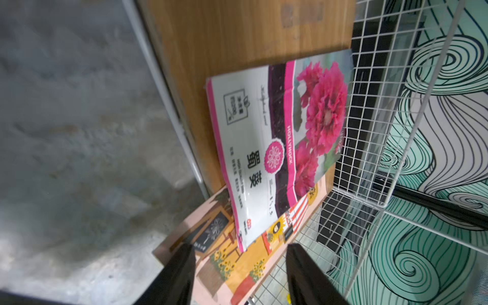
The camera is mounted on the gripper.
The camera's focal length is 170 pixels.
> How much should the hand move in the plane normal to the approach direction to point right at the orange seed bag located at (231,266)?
0.3 in to the left, 1.7 in down
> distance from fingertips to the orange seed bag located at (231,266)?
approximately 1.9 in
